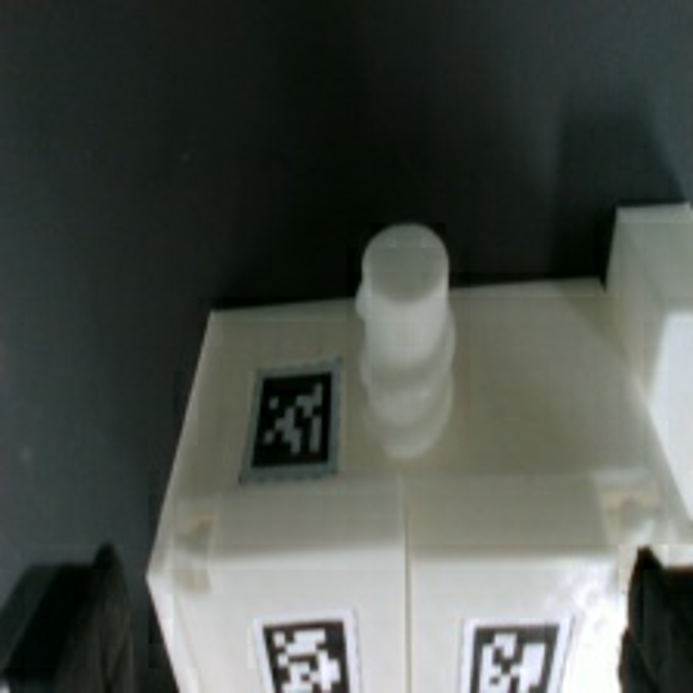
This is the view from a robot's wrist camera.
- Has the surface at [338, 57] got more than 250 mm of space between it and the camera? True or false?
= false
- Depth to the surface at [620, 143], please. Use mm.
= 135
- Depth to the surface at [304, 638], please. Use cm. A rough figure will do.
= 12
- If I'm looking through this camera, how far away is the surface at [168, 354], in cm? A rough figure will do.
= 16
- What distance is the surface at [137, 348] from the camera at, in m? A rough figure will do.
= 0.16
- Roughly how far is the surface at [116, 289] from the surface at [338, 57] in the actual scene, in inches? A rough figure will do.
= 3
